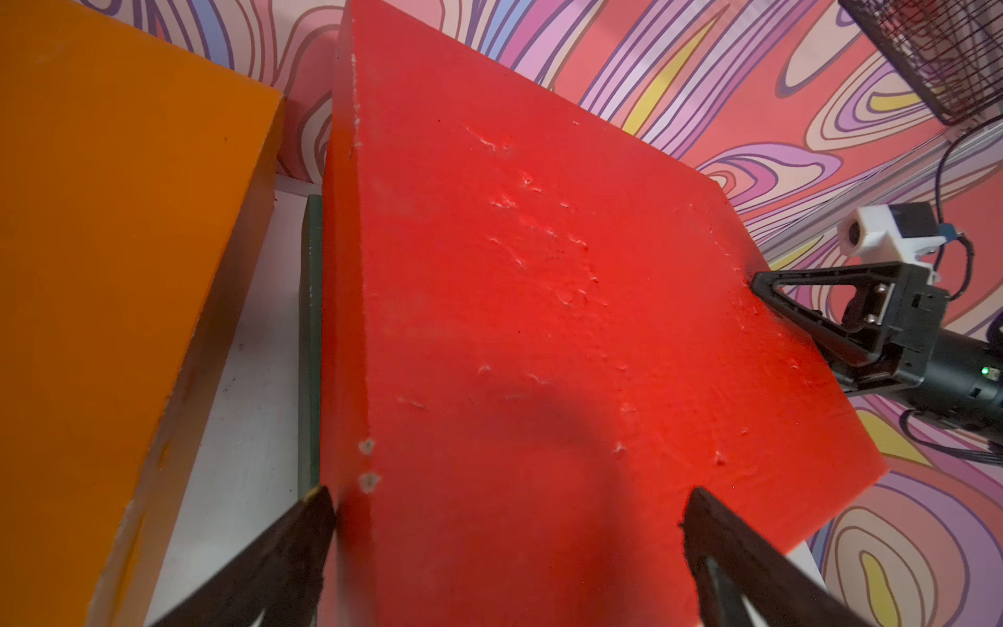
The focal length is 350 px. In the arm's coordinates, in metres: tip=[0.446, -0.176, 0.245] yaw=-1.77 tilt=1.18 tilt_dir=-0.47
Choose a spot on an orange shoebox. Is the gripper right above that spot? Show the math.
Orange shoebox: at (108, 272)
Spot straight below the gripper: (502, 507)
Gap right in the picture ≈ -0.146 m
Gap up in the picture ≈ 0.093 m
Picture right, in the arm's axes = (cos(yaw), sin(yaw)) = (cos(-1.77), sin(-1.77)) = (-0.198, -0.980)
Picture up, in the arm's axes = (-sin(yaw), cos(yaw)) = (0.980, -0.198)
Move = gap right * picture right + gap up * picture up = -0.146 * (-0.198, -0.980) + 0.093 * (0.980, -0.198) = (0.120, 0.125) m
Target = tip + move = (0.446, -0.176) + (0.120, 0.125) = (0.566, -0.051) m
Distance to move = sqrt(0.120^2 + 0.125^2) = 0.173 m
Lined up (within 0.02 m)? 0.173 >= 0.02, so no
